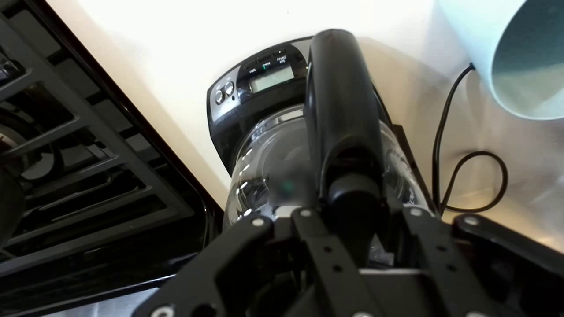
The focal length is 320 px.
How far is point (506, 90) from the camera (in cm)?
19.1
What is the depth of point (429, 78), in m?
0.303
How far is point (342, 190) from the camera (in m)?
0.129
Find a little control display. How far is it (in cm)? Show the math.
Location: (263, 82)
Edge pixels: (250, 87), (292, 70)
Apparent size = sqrt((292 - 250)**2 + (87 - 70)**2) = 45 px
Actual size ~ 3.6 cm
Distance from the camera = focal length * actual size / apparent size = 320 * 3.6 / 45 = 25.6 cm
